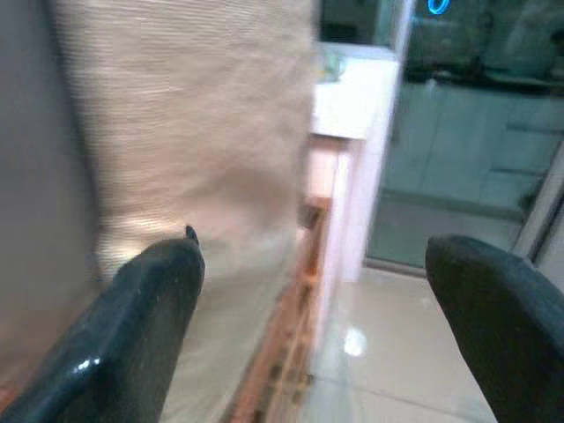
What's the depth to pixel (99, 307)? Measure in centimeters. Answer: ~6.3cm.
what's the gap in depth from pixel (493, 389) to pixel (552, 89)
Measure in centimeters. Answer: ~95.2cm.
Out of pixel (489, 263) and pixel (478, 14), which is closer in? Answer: Pixel (489, 263).
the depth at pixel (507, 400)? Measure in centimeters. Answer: ~7.0cm.
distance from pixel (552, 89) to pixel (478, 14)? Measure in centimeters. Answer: ~30.2cm.
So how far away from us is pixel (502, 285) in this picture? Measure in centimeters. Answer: ~7.1cm.
